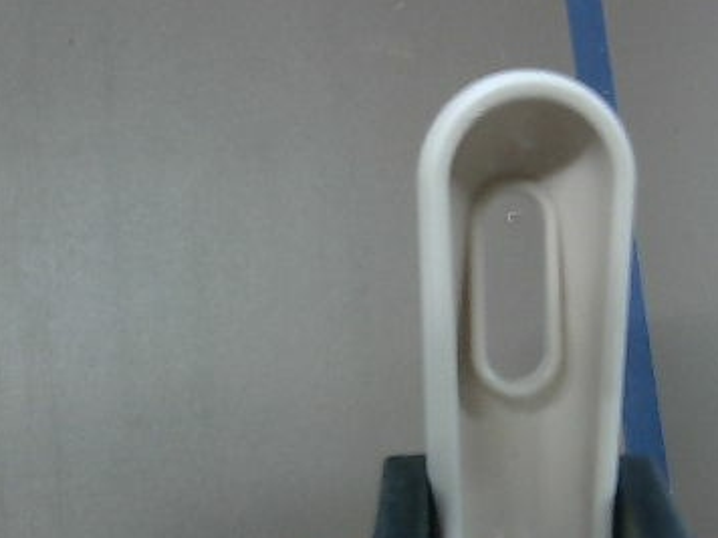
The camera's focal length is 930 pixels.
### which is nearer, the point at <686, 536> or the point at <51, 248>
the point at <686, 536>

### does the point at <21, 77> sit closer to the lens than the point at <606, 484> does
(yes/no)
no

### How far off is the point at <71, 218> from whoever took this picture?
25.5 cm

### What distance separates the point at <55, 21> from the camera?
26.9 cm

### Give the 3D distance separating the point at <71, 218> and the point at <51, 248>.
0.9 cm

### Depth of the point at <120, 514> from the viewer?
23.5 cm

